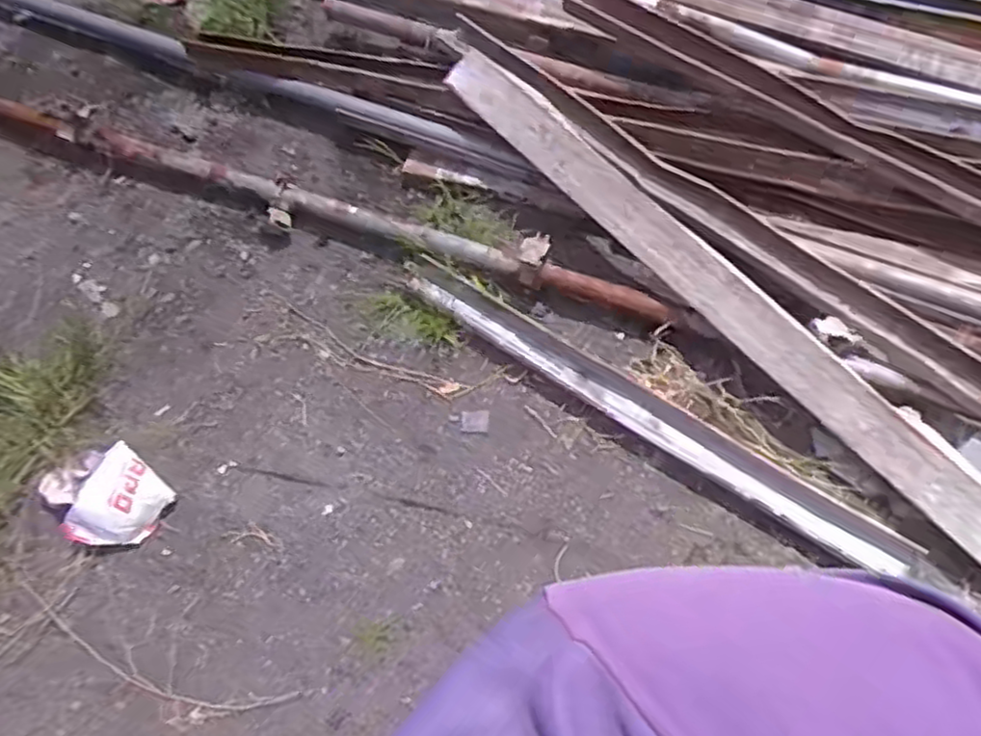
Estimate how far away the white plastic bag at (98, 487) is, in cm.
141.3
